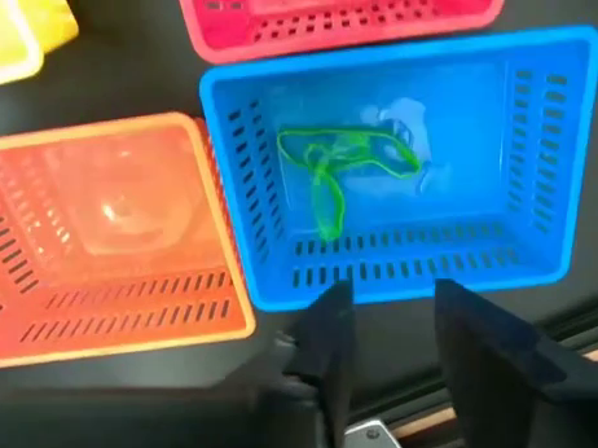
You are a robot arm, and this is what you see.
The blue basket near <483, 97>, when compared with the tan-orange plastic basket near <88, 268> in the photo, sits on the right.
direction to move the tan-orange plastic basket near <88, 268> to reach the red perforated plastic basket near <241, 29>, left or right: right
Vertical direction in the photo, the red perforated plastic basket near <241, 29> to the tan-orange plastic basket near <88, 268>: down.
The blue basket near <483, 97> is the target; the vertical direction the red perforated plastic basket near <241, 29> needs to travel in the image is down.
